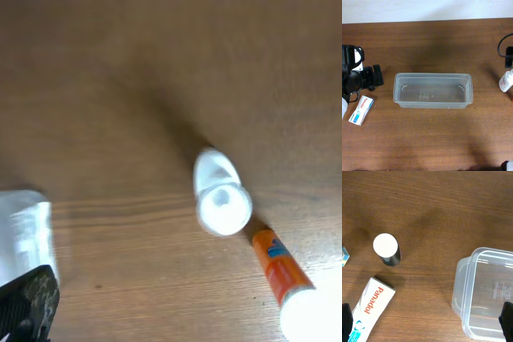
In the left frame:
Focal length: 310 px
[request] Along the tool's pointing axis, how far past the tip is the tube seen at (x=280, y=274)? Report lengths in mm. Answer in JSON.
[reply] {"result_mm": 99}
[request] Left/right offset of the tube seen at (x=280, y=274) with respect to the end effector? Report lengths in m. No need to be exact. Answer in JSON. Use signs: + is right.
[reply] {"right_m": 0.05}
